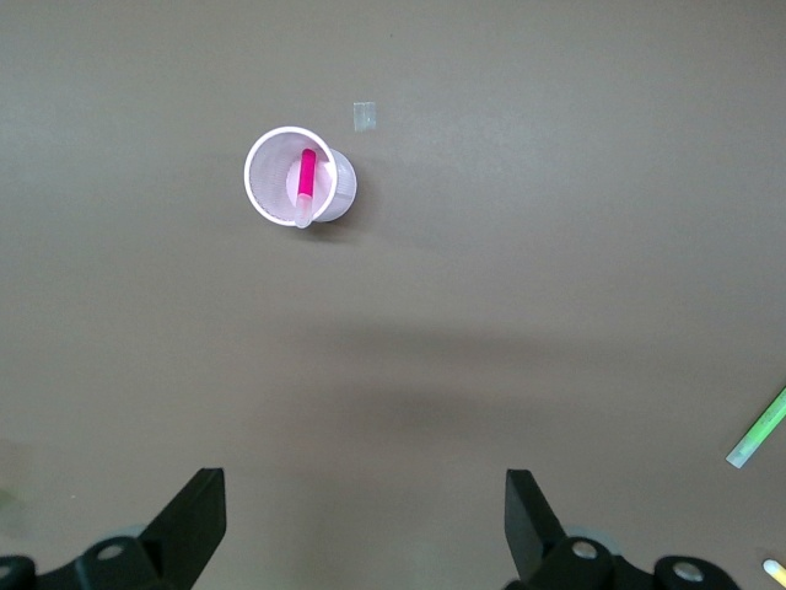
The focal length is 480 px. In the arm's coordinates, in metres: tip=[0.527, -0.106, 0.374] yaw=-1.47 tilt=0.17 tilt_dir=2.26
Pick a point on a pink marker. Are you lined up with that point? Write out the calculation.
Pink marker: at (303, 202)
Going straight down, the gripper lands at: (435, 294)
Gap right in the image ≈ -0.117 m
Gap up in the image ≈ 0.103 m
Image right, in the arm's axes = (cos(yaw), sin(yaw)) = (cos(-1.47), sin(-1.47)) = (0.101, -0.995)
Image up, in the arm's axes = (-sin(yaw), cos(yaw)) = (0.995, 0.101)
Move = gap right × image right + gap up × image up = -0.117 × (0.101, -0.995) + 0.103 × (0.995, 0.101) = (0.091, 0.127) m
Goal = tip + move = (0.527, -0.106) + (0.091, 0.127) = (0.618, 0.021) m
Distance to move = √(0.091² + 0.127²) = 0.156 m
Lined up (within 0.02 m)? 0.156 ≥ 0.02, so no
